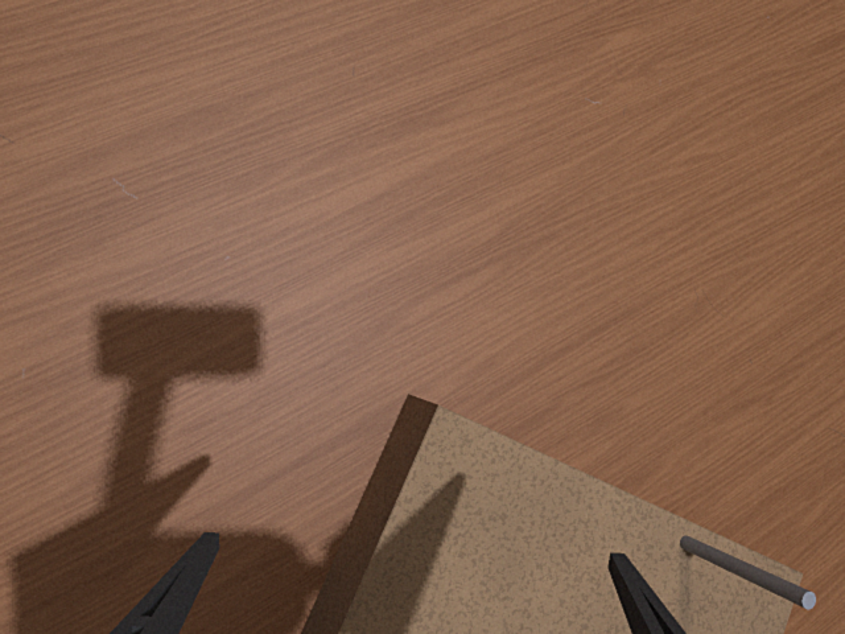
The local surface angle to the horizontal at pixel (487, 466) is 0 deg.
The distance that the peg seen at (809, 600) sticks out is 0.06 meters.
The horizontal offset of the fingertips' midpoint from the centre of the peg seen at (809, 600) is 0.15 meters.
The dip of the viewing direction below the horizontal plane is 73 deg.
